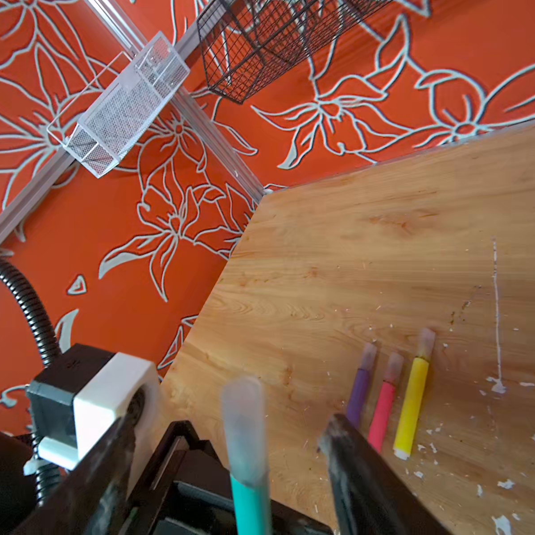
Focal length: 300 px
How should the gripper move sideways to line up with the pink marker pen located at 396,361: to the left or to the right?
right

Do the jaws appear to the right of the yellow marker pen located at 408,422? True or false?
false

